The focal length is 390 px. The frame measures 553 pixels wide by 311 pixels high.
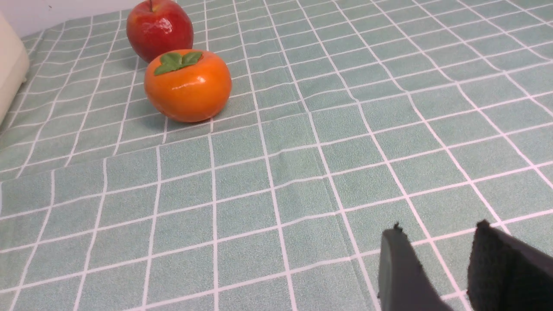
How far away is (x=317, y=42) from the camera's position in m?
0.499

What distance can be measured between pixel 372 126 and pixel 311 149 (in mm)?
60

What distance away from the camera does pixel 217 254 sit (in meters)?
0.279

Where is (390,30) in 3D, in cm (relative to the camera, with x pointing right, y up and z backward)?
(13.2, 16.5, -49.0)

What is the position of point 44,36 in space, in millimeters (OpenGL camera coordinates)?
(-431, 227, -704)

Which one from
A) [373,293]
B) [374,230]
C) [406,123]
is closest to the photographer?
[373,293]

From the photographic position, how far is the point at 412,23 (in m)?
0.494

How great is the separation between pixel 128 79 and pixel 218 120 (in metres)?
0.185

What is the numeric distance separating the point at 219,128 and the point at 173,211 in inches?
4.35

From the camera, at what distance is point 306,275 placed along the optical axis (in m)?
0.254

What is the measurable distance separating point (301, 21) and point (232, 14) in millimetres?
133

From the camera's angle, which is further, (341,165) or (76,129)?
(76,129)

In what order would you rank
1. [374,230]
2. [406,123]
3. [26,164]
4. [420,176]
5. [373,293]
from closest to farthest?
[373,293] < [374,230] < [420,176] < [406,123] < [26,164]

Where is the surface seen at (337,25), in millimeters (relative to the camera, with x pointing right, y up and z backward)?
(70, 185, -529)

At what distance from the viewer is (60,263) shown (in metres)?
0.298

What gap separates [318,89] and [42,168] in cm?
29.3

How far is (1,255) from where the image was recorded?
1.029 ft

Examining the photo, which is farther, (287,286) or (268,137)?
(268,137)

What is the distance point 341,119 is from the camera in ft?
1.215

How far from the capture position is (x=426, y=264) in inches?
9.65

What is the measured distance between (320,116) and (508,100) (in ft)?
0.546

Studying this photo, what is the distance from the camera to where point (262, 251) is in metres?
0.274

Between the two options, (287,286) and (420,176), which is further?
(420,176)
